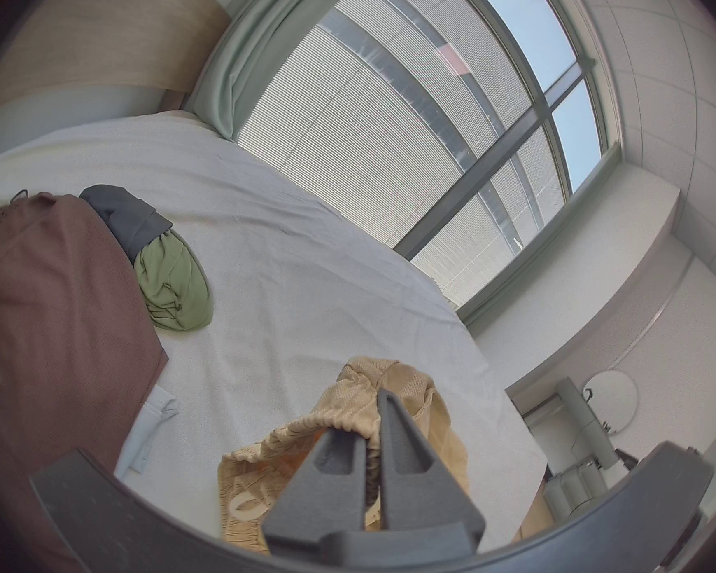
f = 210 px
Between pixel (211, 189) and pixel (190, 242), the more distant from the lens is pixel (211, 189).
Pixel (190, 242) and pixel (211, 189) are 9 inches apart.
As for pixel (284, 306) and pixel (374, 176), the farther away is pixel (374, 176).
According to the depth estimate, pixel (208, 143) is 24 inches from the camera.
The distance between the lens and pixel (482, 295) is 71 inches.
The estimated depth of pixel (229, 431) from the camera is 7 inches.
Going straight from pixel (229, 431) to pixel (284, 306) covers 9 inches.
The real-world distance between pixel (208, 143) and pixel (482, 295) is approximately 86 inches.
